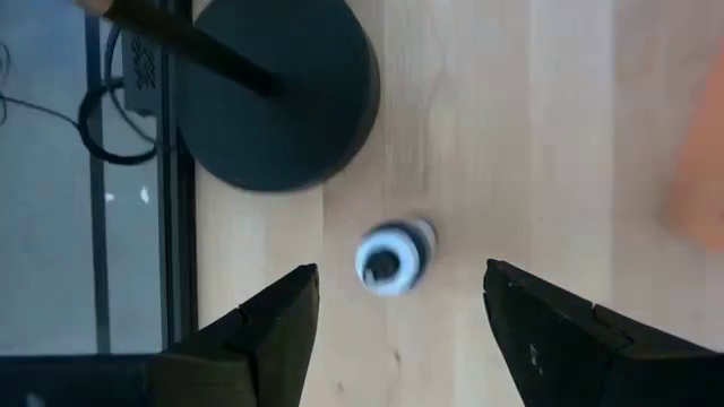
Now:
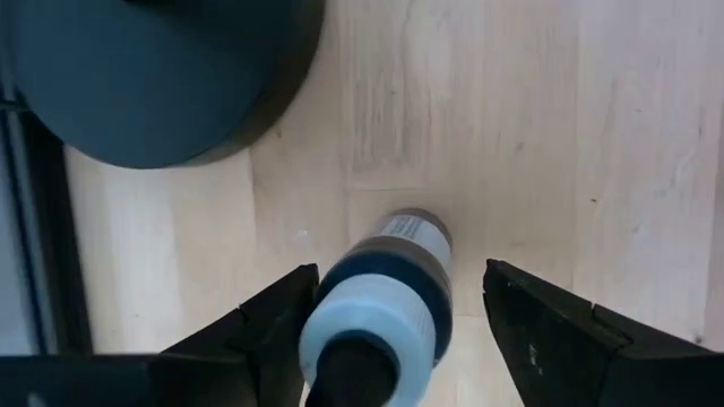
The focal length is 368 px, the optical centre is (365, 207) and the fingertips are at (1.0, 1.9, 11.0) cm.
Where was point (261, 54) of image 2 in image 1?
[340, 129]
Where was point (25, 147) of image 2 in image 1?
[178, 175]
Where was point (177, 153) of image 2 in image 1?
[282, 185]
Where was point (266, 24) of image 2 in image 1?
[345, 112]
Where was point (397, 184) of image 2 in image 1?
[418, 206]
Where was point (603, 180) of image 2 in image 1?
[545, 206]
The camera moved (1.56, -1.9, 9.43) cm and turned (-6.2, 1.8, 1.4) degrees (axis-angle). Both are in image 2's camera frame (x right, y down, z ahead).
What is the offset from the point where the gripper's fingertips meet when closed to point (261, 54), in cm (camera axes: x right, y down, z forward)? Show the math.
Match in image 1: (340, 129)
Lens distortion: small
Without the rotation = (340, 129) rotated by (6.2, -1.8, -1.4) degrees = (325, 87)
Disparity in x = 325 - 261 = 64 px
Pixels from centre = 325 - 365 = -40 px
Depth = (focal length * move right - pixels from centre * move ahead) / disparity = (368 * 1.56 - (-40) * 9.43) / 64 = (574.08 - (-377.2)) / 64 = 951.28 / 64 = 14.9 cm
Right of the camera = (x - centre x) * depth / focal length = (261 - 365) * 14.9 / 368 = -4.2 cm
Down from the camera = (y - centre y) * depth / focal length = (54 - 207) * 14.9 / 368 = -6.2 cm
From the fingertips = (right, down, depth) - fingertips = (-4.2, -6.2, 14.9) - (1.0, 1.9, 11.0) = (-5.2, -8.1, 3.9) cm
Between the fingers? no
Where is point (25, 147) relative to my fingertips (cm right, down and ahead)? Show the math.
Match in image 1: (178, 175)
Lens distortion: small
Without the rotation = (178, 175) rotated by (6.2, -1.8, -1.4) degrees = (159, 138)
Disparity in x = 159 - 25 = 134 px
Pixels from centre = 159 - 365 = -206 px
Depth = (focal length * move right - pixels from centre * move ahead) / disparity = (368 * 1.56 - (-206) * 9.43) / 134 = (574.08 - (-1942.58)) / 134 = 2516.66 / 134 = 18.8 cm
Right of the camera: about -17.6 cm
Down from the camera: about -3.1 cm
From the fingertips = (right, down, depth) - fingertips = (-17.6, -3.1, 18.8) - (1.0, 1.9, 11.0) = (-18.6, -5.0, 7.8) cm
Between the fingers? no
